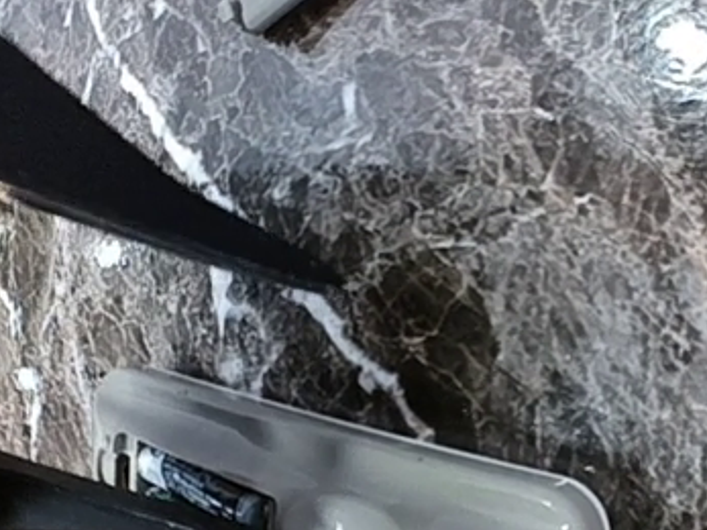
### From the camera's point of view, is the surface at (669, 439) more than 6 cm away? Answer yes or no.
Yes.

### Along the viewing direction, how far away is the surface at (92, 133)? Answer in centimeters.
8.9

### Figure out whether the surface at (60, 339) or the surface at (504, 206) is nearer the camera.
surface at (504, 206)

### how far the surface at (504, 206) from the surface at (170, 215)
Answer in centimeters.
5.8

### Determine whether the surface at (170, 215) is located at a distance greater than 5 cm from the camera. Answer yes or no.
Yes.

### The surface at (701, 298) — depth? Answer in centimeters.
9.6

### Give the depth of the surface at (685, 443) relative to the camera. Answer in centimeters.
9.6

